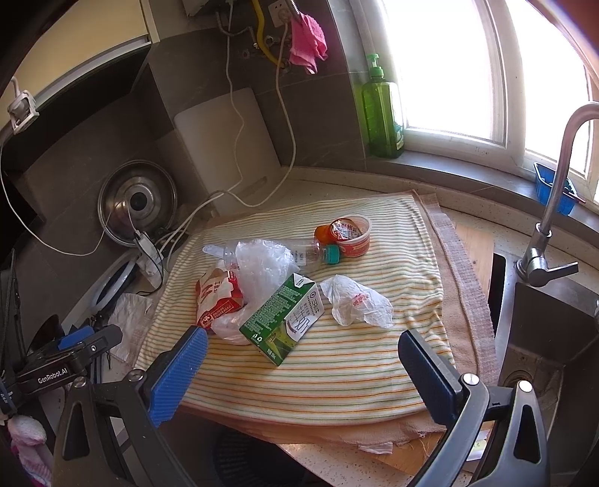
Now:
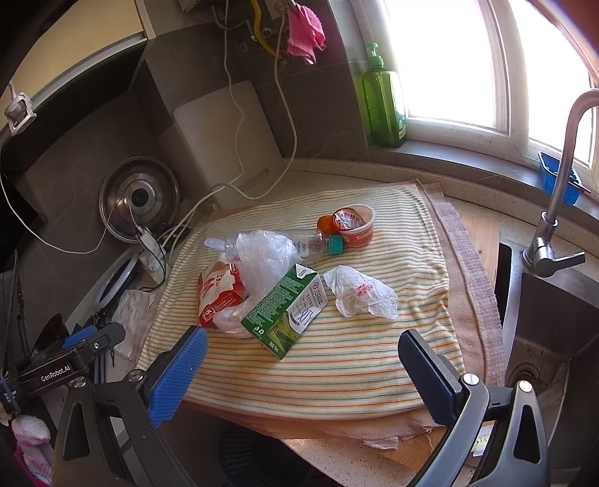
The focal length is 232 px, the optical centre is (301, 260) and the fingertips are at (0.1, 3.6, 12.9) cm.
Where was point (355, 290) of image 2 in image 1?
[351, 299]
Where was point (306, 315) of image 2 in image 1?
[303, 323]
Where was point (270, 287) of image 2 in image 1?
[268, 295]
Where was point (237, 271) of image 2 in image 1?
[235, 278]
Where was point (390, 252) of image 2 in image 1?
[385, 262]
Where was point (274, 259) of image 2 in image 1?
[273, 268]
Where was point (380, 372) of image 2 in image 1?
[375, 379]
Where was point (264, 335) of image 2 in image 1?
[262, 342]
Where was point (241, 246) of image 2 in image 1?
[240, 254]
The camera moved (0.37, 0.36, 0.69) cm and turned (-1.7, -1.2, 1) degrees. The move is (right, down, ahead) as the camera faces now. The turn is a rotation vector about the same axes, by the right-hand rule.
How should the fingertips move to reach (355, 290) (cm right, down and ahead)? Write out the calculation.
Match in image 1: (351, 299)
Lens distortion: small
With the camera's turn undone = (351, 299) rotated by (1.7, 1.2, -1) degrees = (356, 291)
Shift in x = 356 - 355 = 1 px, too small to triangulate
Depth ≈ 30.4 cm
Right of the camera ≈ 7.3 cm
Down from the camera ≈ 4.0 cm
From the fingertips = (right, down, depth) - fingertips = (7.3, 4.0, 30.4) - (0.1, 3.6, 12.9) = (7.2, 0.4, 17.5) cm
Between the fingers? no
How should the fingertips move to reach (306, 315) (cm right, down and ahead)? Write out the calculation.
Match in image 1: (303, 323)
Lens distortion: small
With the camera's turn undone = (303, 323) rotated by (1.7, 1.2, -1) degrees = (309, 316)
Shift in x = 309 - 306 = 3 px, too small to triangulate
Depth ≈ 29.2 cm
Right of the camera ≈ 0.6 cm
Down from the camera ≈ 7.1 cm
From the fingertips = (right, down, depth) - fingertips = (0.6, 7.1, 29.2) - (0.1, 3.6, 12.9) = (0.5, 3.5, 16.3) cm
Between the fingers? no
